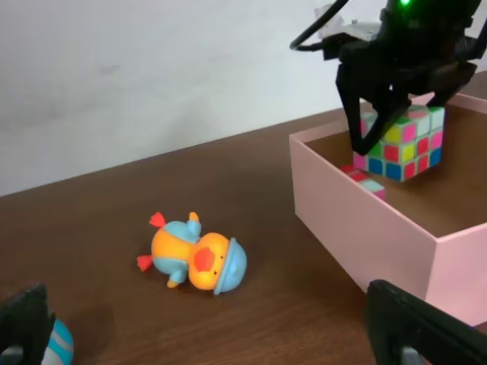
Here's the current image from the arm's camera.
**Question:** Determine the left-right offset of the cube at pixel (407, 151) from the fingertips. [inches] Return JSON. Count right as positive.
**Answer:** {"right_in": 7.0}

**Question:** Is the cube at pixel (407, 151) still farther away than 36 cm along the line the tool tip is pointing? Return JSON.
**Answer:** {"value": false}

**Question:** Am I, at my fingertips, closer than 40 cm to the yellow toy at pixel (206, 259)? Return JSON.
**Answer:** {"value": true}

